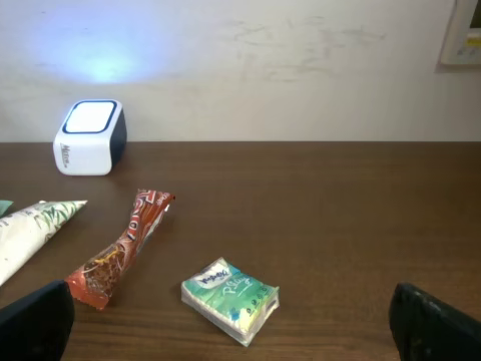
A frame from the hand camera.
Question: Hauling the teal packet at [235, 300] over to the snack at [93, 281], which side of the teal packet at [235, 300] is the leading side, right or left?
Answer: left

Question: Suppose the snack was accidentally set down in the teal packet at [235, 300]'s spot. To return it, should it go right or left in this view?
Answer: left

